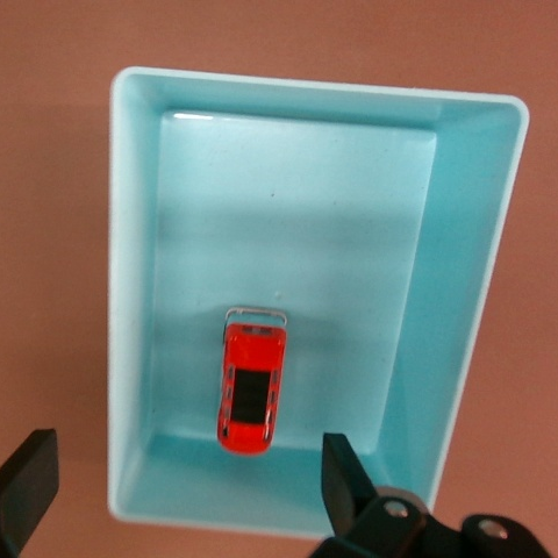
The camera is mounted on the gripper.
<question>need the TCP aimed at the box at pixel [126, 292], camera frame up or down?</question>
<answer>Up.</answer>
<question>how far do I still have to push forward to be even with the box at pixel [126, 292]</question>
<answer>Roughly 0.16 meters.</answer>
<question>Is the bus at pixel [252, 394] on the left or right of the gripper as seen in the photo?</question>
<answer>Right.</answer>
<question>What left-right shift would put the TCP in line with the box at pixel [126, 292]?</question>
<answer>Left: 0.06 meters.</answer>
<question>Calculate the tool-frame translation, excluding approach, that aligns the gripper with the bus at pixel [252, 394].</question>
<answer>Right: 0.04 meters, down: 0.05 meters.</answer>
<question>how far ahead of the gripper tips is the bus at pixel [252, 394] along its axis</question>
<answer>Roughly 0.19 meters.</answer>
